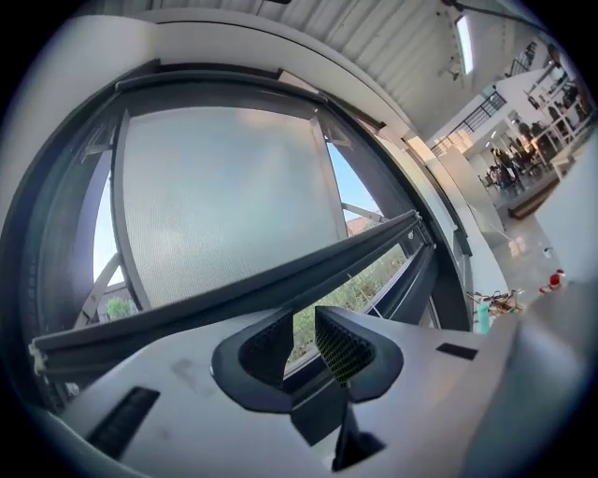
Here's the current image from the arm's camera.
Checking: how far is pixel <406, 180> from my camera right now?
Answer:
39.6 cm
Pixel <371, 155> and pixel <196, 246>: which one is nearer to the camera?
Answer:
pixel <196, 246>
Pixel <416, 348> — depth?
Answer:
4.2 cm
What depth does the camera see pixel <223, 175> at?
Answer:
40.0 cm
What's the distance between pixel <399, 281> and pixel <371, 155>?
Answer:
45.6 cm
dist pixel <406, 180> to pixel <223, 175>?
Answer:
60.8 cm
